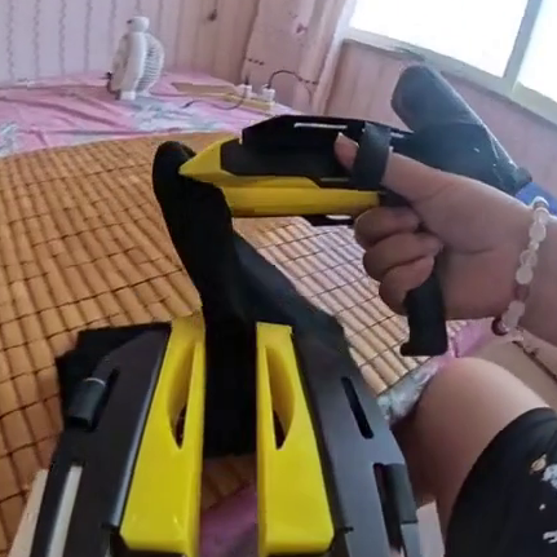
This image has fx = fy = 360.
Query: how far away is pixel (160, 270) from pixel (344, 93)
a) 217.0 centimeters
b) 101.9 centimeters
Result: a
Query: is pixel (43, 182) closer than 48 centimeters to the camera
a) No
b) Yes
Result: a
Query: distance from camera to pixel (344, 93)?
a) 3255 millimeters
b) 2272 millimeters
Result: b
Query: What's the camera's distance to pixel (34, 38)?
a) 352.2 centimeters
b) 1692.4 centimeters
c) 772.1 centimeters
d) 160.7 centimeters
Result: d
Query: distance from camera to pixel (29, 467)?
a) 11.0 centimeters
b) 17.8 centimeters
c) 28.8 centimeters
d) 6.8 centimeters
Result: c
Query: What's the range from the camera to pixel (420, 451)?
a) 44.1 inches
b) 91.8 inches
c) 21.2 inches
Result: c
